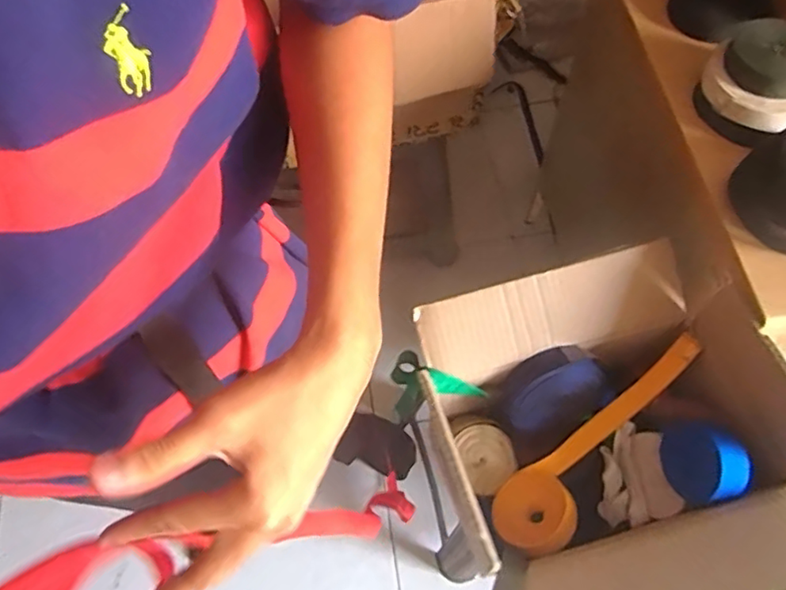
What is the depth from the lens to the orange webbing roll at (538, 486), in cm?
64.8
